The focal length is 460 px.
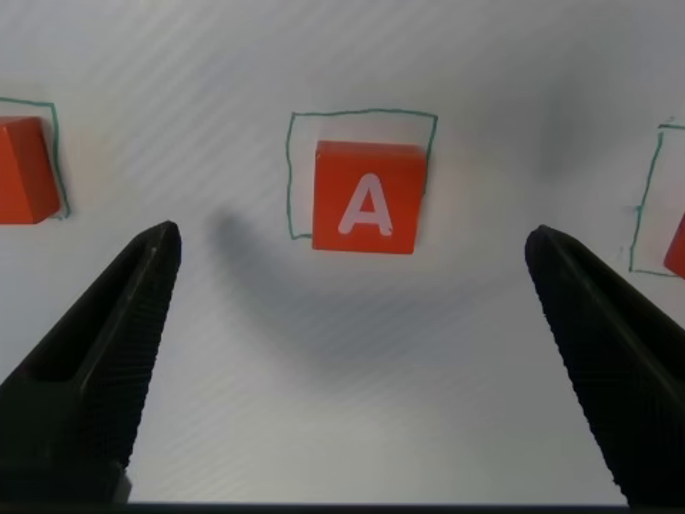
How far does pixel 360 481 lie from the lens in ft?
0.64

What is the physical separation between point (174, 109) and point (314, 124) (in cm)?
4.1

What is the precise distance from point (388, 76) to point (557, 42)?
4.6 cm

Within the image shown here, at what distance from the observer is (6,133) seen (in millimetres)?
118

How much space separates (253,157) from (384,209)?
0.140 feet

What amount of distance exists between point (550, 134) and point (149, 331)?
0.12m

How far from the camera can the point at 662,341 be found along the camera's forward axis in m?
0.09

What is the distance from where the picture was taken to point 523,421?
0.18m

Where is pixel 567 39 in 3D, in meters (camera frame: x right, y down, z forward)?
(0.060, -0.059, 0.127)

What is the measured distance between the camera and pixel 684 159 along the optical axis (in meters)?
0.14

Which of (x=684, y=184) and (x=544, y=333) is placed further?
(x=544, y=333)

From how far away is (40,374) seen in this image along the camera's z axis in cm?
7.4

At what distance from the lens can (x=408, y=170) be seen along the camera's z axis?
0.12 metres

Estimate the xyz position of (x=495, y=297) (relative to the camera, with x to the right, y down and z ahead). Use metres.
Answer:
(0.052, 0.014, 0.160)

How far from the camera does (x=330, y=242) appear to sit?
13.5 centimetres

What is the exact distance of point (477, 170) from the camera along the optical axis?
14.1 centimetres

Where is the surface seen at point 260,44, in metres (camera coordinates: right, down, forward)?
(-0.023, -0.058, 0.125)

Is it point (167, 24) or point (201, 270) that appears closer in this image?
point (167, 24)

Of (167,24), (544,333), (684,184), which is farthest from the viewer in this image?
(544,333)

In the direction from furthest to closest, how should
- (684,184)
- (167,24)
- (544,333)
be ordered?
(544,333) > (684,184) > (167,24)

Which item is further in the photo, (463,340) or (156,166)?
(463,340)

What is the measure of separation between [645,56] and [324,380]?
141 millimetres

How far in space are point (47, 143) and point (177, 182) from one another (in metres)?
0.04
